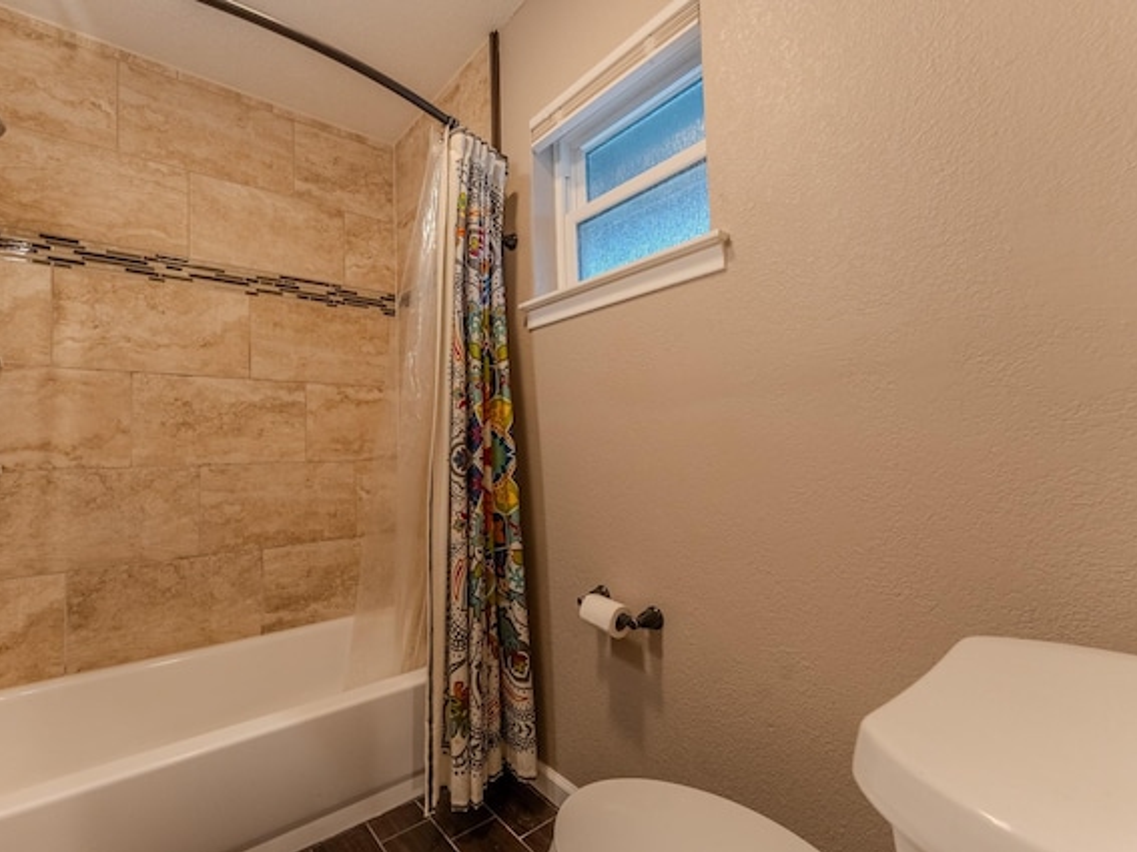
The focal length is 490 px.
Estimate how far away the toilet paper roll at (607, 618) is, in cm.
114.0
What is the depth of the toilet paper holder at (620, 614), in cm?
112.7
